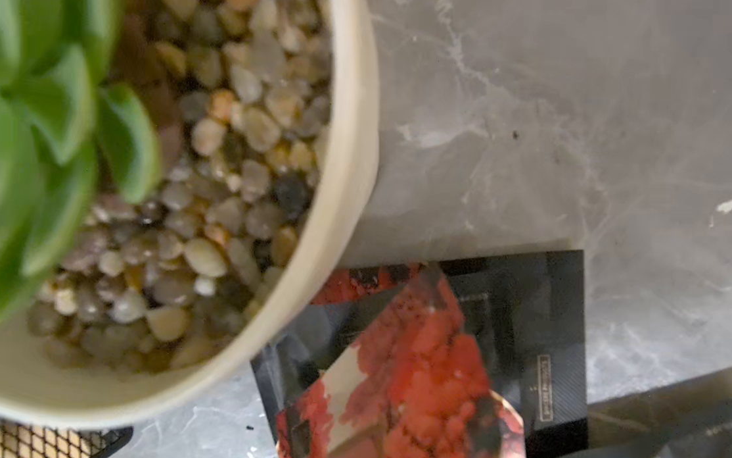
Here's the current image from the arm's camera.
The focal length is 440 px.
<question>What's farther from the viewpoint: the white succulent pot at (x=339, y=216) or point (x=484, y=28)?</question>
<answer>Point (x=484, y=28) is further away.</answer>
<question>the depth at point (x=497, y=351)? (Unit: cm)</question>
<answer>Maybe 13.1 cm.</answer>
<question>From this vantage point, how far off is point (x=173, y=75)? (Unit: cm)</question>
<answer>Somewhere near 6.5 cm.</answer>
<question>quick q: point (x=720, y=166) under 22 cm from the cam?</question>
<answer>yes</answer>
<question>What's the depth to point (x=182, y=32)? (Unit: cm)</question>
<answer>6.5 cm.</answer>
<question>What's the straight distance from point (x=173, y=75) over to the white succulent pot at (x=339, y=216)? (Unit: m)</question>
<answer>0.032 m or so.</answer>
